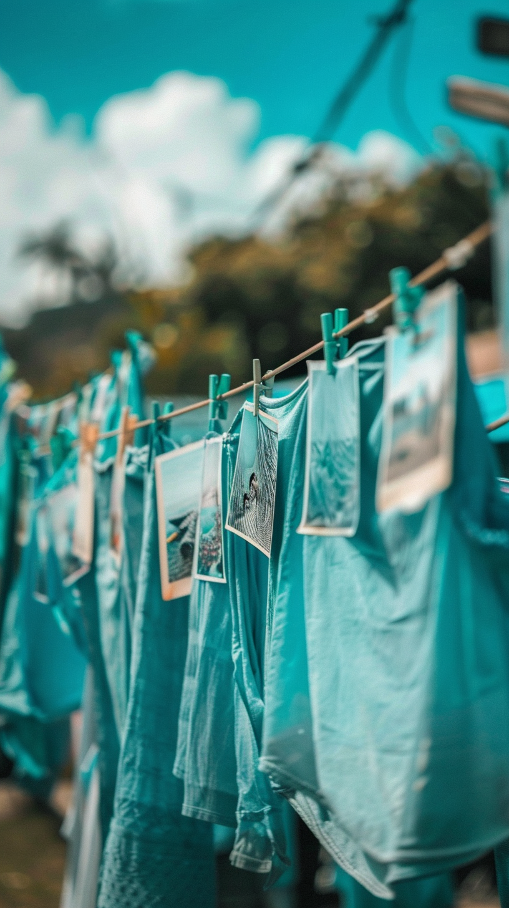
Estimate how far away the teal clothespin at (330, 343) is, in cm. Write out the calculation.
Edge pixels: (334, 312), (334, 372)
Actual size: about 9.7 cm
Apparent size = 372 - 312 = 60 px
Focal length: about 800 px
Distance = focal length * actual size / apparent size = 800 * 9.7 / 60 = 129.3 cm
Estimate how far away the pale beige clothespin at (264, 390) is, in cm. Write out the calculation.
Edge pixels: (256, 358), (257, 415)
Actual size: about 10.6 cm
Apparent size = sqrt((257 - 256)^2 + (415 - 358)^2) = 57 px
Distance = focal length * actual size / apparent size = 800 * 10.6 / 57 = 148.8 cm
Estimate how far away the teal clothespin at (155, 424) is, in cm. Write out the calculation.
Edge pixels: (156, 401), (156, 454)
Actual size: about 12.8 cm
Apparent size = 454 - 401 = 53 px
Distance = focal length * actual size / apparent size = 800 * 12.8 / 53 = 193.2 cm
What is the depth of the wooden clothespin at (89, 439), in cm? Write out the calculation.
Edge pixels: (89, 422), (88, 452)
Actual size: about 8.9 cm
Apparent size = sqrt((89 - 88)^2 + (452 - 422)^2) = 30 px
Distance = focal length * actual size / apparent size = 800 * 8.9 / 30 = 237.3 cm
